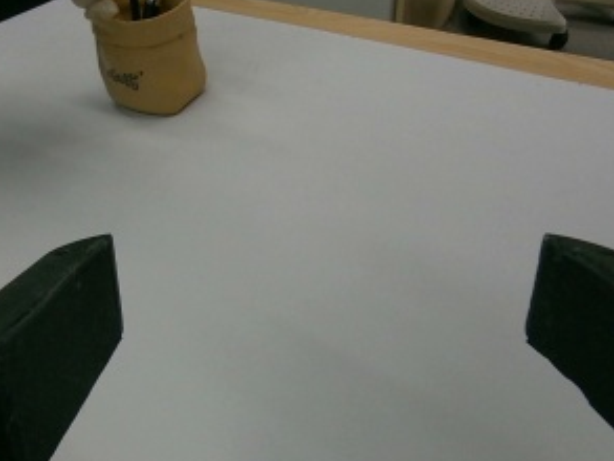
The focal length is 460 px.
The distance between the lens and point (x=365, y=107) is 356 mm.
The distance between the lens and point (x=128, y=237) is 267 mm.
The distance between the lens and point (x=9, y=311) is 61 mm.
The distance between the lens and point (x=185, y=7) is 322 mm.
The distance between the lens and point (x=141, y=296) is 237 mm.
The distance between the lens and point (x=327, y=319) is 225 mm.
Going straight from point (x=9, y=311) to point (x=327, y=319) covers 175 mm.
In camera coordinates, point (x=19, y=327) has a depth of 59 mm.
